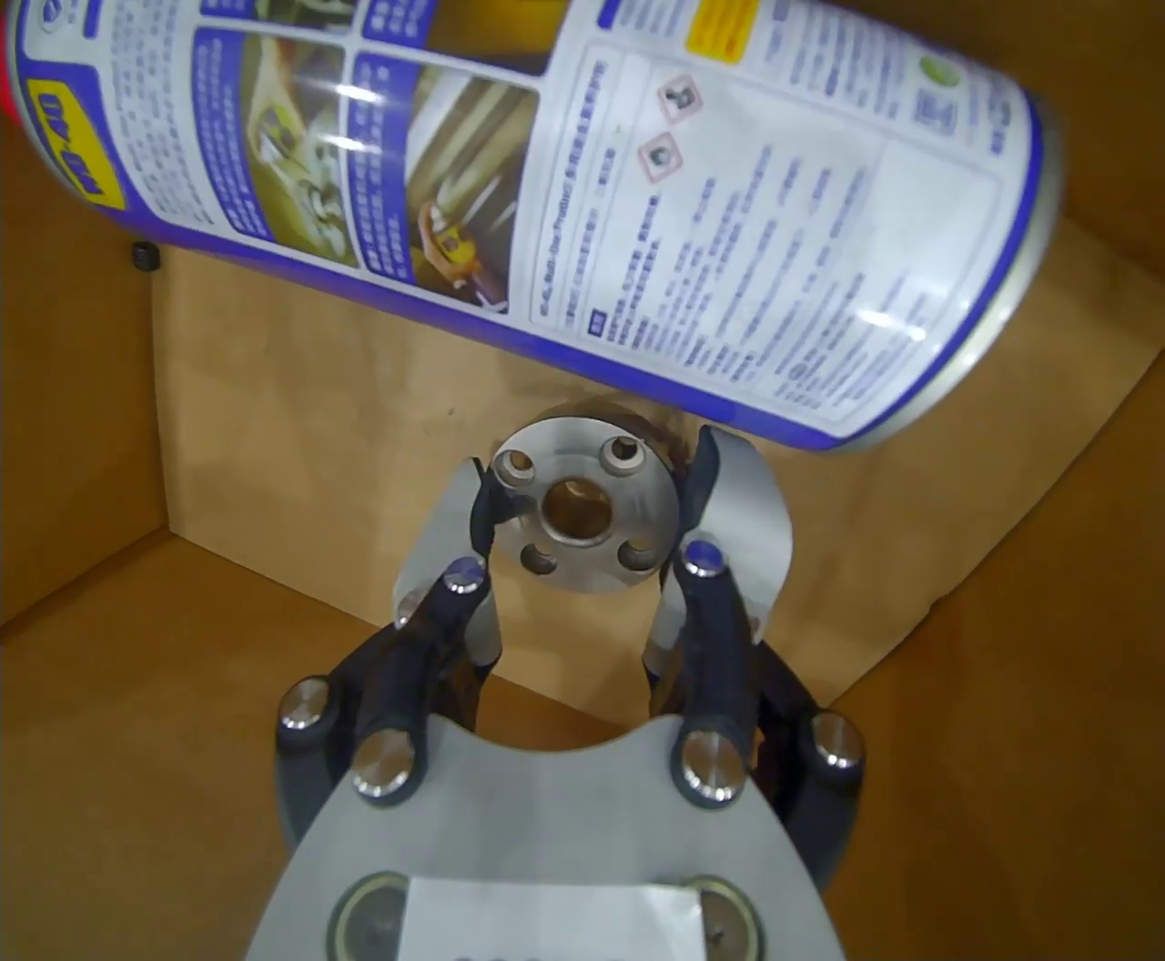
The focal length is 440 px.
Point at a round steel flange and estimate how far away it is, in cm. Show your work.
Location: (582, 514)
Edges: (520, 506), (677, 499)
Size in pixels = sqrt((677 - 520)^2 + (506 - 499)^2) = 157 px
Actual size: about 3.8 cm
Depth = focal length * actual size / size in pixels = 440 * 3.8 / 157 = 10.6 cm
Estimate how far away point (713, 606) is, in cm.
7.2
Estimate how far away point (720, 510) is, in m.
0.087
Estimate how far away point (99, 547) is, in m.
0.160
